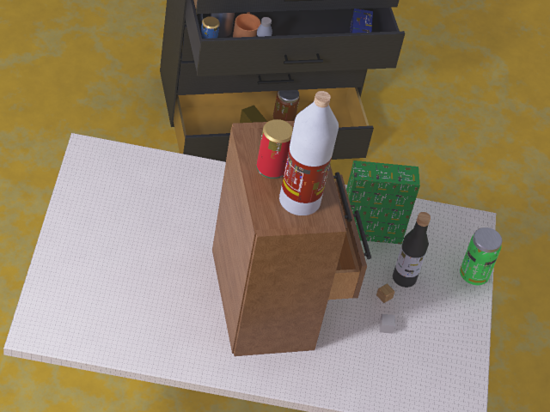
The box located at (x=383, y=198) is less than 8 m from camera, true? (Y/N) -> Y
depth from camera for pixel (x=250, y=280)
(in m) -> 3.13 m
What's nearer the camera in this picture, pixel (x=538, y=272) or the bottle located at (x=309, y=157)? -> the bottle located at (x=309, y=157)
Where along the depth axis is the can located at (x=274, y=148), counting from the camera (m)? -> 3.05 m
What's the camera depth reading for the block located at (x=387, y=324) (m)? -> 3.42 m
